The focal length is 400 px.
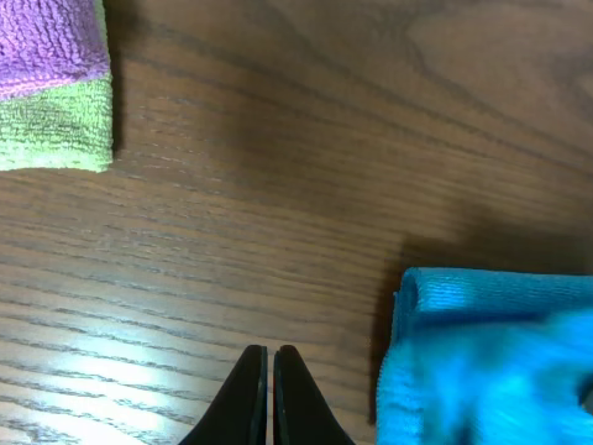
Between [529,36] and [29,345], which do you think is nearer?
[29,345]

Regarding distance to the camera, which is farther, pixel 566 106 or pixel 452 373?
pixel 566 106

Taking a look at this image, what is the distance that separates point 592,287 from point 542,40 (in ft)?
0.470

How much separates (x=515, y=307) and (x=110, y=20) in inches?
9.96

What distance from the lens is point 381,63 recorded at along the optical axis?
0.223 metres

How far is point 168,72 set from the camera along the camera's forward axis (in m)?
0.199

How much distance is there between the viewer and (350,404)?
231 millimetres

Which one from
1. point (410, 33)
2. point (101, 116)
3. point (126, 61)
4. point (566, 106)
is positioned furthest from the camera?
point (566, 106)

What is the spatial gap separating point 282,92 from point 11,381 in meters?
0.204

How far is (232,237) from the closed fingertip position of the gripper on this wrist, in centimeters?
12.2

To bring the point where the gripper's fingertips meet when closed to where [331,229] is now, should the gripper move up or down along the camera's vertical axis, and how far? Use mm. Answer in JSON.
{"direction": "up", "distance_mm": 30}

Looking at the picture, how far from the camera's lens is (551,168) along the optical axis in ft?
0.821

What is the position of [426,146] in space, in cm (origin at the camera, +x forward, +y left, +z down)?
(23.2, -7.3, -4.3)

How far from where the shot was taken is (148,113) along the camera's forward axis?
0.650ft

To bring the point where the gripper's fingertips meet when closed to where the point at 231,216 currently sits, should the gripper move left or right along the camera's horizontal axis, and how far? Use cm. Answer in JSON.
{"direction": "left", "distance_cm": 2.7}

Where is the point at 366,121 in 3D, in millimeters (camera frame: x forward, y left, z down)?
(223, -38, -55)

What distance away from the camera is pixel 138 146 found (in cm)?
19.8

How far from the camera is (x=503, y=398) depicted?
20.6cm

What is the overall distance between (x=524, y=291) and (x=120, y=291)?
211 millimetres

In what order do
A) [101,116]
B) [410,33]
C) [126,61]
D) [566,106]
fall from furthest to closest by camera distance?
[566,106] → [410,33] → [126,61] → [101,116]

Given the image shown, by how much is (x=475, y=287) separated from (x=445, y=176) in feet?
0.210

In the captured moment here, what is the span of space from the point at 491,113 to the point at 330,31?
10.4 centimetres

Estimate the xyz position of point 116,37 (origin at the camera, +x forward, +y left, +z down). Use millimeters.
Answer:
(193, 90, -92)

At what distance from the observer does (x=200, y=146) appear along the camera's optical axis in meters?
0.205

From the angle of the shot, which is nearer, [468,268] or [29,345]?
[29,345]

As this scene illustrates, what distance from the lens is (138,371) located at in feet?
0.671

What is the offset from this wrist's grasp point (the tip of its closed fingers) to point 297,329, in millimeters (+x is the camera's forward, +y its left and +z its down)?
(127, -8, 25)
